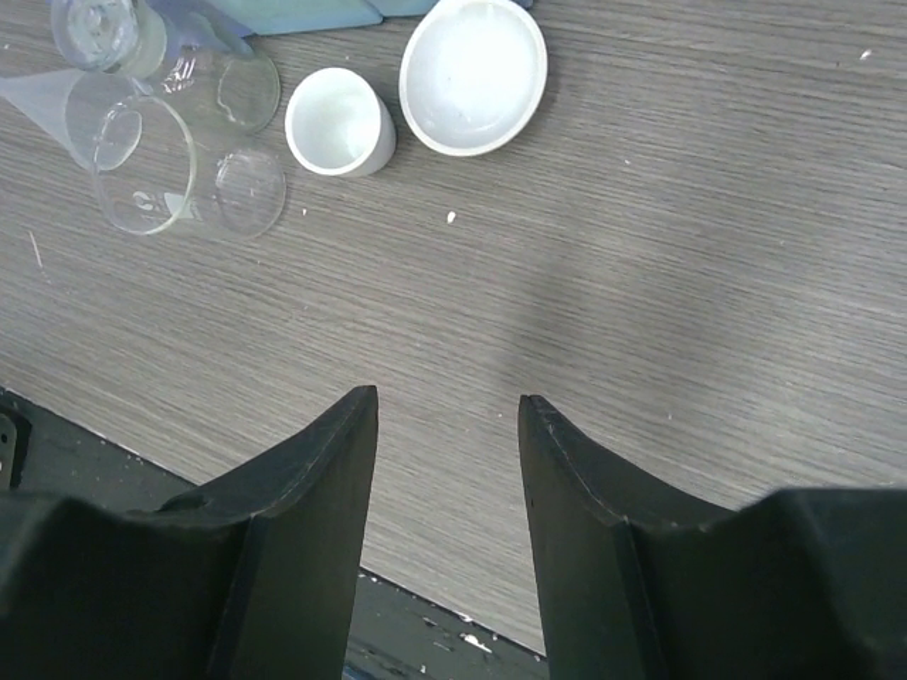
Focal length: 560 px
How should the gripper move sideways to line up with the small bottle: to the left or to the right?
Left.
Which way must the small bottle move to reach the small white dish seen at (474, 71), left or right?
Right.
